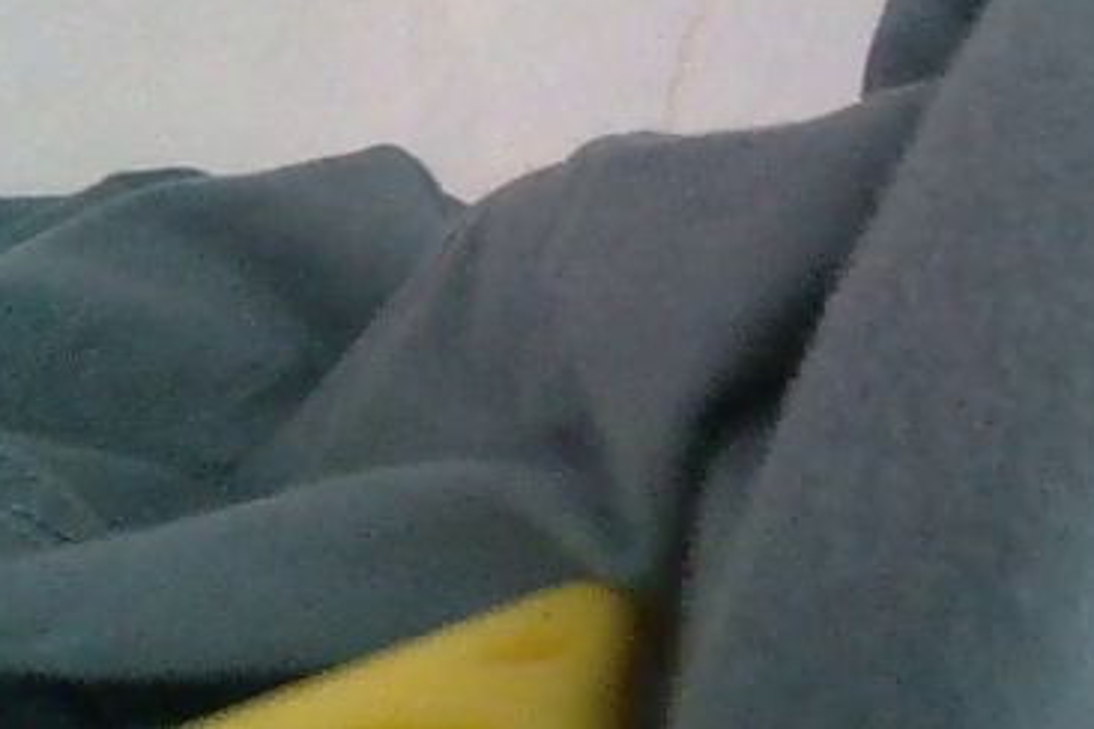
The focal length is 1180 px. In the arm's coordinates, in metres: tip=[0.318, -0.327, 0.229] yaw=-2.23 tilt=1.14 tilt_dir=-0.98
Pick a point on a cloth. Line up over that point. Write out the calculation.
Cloth: pixel (862, 383)
Spot straight below the gripper: (726, 641)
Gap right in the picture ≈ -0.011 m, ignoring height (the point only appears right of the landing spot because of the viewpoint)
Gap up in the picture ≈ 0.006 m
Picture right, in the arm's axes = (cos(yaw), sin(yaw)) = (cos(-2.23), sin(-2.23)) = (-0.612, -0.790)
Picture up, in the arm's axes = (-sin(yaw), cos(yaw)) = (0.790, -0.612)
Move = gap right × picture right + gap up × picture up = -0.011 × (-0.612, -0.790) + 0.006 × (0.790, -0.612) = (0.011, 0.005) m
New position = tip + move = (0.318, -0.327) + (0.011, 0.005) = (0.329, -0.322) m
Length of the move = √(0.011² + 0.005²) = 0.012 m
Already lined up (within 0.02 m)? 0.012 < 0.02, so yes
